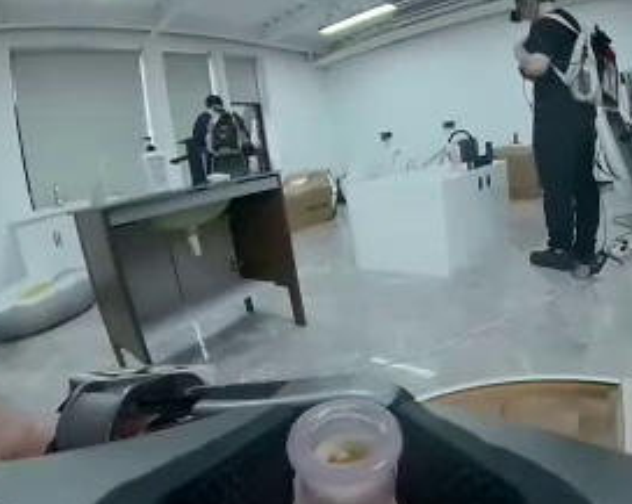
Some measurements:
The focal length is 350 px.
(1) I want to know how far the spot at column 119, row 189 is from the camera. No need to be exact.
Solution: about 156 in
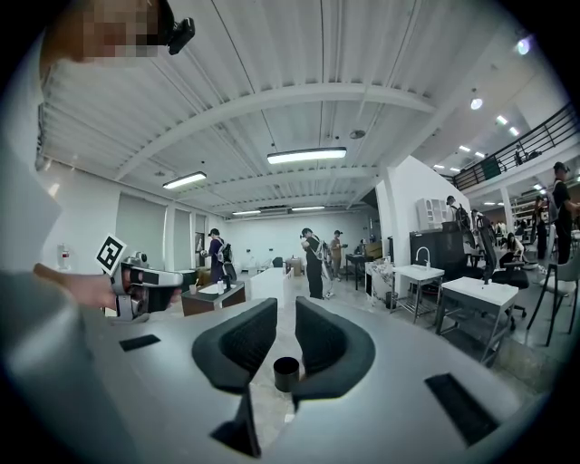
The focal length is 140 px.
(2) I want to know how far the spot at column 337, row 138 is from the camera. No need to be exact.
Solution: about 75 in
